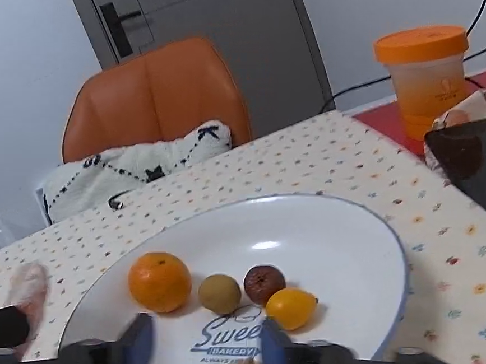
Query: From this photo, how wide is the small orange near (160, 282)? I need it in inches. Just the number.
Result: 1.7
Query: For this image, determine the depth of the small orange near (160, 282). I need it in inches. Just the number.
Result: 10.6
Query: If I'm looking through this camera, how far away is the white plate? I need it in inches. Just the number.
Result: 10.2
